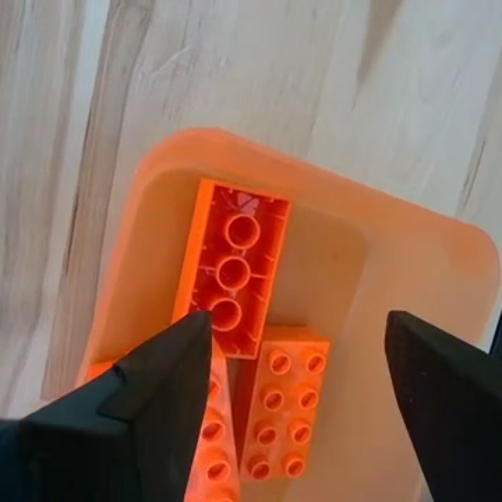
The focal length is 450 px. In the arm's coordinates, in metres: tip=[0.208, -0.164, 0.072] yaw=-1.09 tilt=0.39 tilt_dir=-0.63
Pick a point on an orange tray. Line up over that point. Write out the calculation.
Orange tray: pixel (430, 239)
Going straight down, the gripper lands at: (236, 278)
Error right in the picture ~ 0.112 m
Error up in the picture ~ 0.006 m
Picture right, in the arm's axes = (cos(yaw), sin(yaw)) = (cos(-1.09), sin(-1.09)) = (0.462, -0.887)
Picture up, in the arm's axes = (-sin(yaw), cos(yaw)) = (0.887, 0.462)
Move = error right * picture right + error up * picture up = 0.112 * (0.462, -0.887) + 0.006 * (0.887, 0.462) = (0.057, -0.097) m
New position = tip + move = (0.208, -0.164) + (0.057, -0.097) = (0.265, -0.261) m
Length of the move = sqrt(0.057**2 + (-0.097)**2) = 0.113 m
Lined up before moving (within 0.02 m)? 0.113 >= 0.02, so no
